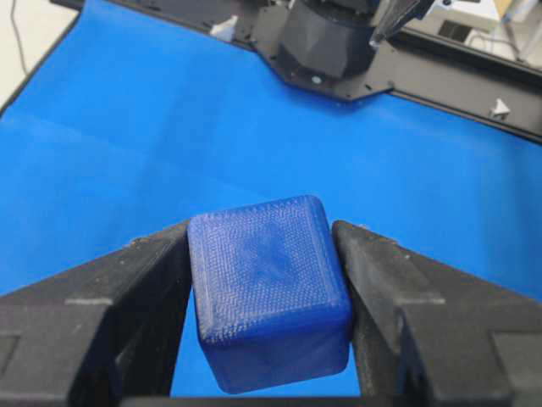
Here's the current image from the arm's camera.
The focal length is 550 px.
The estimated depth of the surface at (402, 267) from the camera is 10.8cm.
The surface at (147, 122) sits 60.2cm from the camera.
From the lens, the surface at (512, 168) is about 71.6cm away.
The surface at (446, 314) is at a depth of 8.5cm.
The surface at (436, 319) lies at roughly 8.4cm from the camera.
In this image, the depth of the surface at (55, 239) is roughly 48.5cm.
